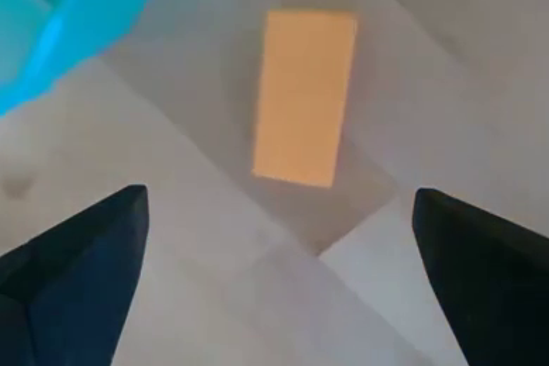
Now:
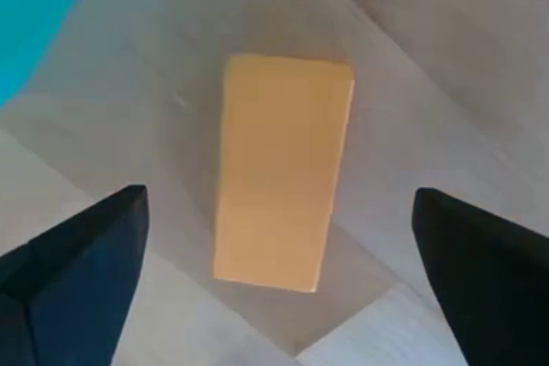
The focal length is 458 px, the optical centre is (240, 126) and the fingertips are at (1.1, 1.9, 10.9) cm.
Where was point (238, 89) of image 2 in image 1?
[274, 36]
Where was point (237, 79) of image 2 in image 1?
[272, 29]
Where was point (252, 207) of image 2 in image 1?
[281, 117]
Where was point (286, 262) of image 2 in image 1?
[308, 160]
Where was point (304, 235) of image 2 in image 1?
[321, 140]
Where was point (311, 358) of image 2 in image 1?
[331, 258]
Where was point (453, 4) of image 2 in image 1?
out of view
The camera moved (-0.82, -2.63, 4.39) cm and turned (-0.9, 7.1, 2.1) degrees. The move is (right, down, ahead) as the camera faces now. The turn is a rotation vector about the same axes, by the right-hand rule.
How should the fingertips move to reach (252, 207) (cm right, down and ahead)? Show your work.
Same point in image 1: (281, 117)
Lens distortion: small
With the camera's turn undone = (281, 117) rotated by (0.9, -7.1, -2.1) degrees = (224, 109)
Shift in y = 109 - 207 = -98 px
Pixels from centre = 109 - 126 = -17 px
Depth = (focal length * move down - pixels from centre * move ahead) / shift = (458 * (-2.63) - (-17) * 4.39) / (-98) = (-1204.54 - (-74.63)) / (-98) = -1129.91 / (-98) = 11.5 cm
Right of the camera = (x - centre x) * depth / focal length = (252 - 240) * 11.5 / 458 = 0.3 cm
Down from the camera = (y - centre y) * depth / focal length = (207 - 126) * 11.5 / 458 = 2.0 cm
From the fingertips = (right, down, depth) - fingertips = (0.3, 2.0, 11.5) - (1.1, 1.9, 10.9) = (-0.8, 0.1, 0.6) cm
If I closed now, would that point be between the fingertips? yes
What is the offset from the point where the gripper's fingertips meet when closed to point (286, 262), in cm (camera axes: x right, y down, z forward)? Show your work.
Same point in image 1: (308, 160)
Lens distortion: small
With the camera's turn undone = (308, 160) rotated by (0.9, -7.1, -2.1) degrees = (252, 151)
Shift in y = 151 - 262 = -111 px
Pixels from centre = 151 - 126 = 25 px
Depth = (focal length * move down - pixels from centre * move ahead) / shift = (458 * (-2.63) - 25 * 4.39) / (-111) = (-1204.54 - 109.75) / (-111) = -1314.29 / (-111) = 11.8 cm
Right of the camera = (x - centre x) * depth / focal length = (286 - 240) * 11.8 / 458 = 1.2 cm
Down from the camera = (y - centre y) * depth / focal length = (262 - 126) * 11.8 / 458 = 3.5 cm
From the fingertips = (right, down, depth) - fingertips = (1.2, 3.5, 11.8) - (1.1, 1.9, 10.9) = (0.1, 1.6, 0.9) cm
If I closed now, would that point be between the fingertips? no
